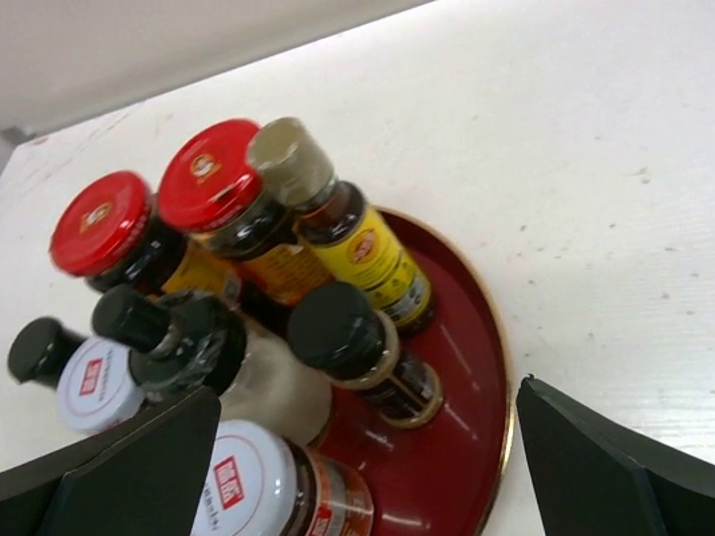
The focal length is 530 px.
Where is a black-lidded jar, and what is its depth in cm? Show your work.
Pixel: (338, 335)
Edge pixels: (340, 386), (395, 331)
Apparent size = sqrt((395 - 340)**2 + (386 - 331)**2) = 78 px
Actual size ~ 3.5 cm
Depth = focal length * actual size / apparent size = 530 * 3.5 / 78 = 23.8 cm
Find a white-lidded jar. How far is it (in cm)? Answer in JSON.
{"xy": [281, 509], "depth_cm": 21.2}
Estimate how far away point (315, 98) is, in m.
0.487
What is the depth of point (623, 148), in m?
0.331
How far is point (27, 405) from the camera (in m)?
0.460
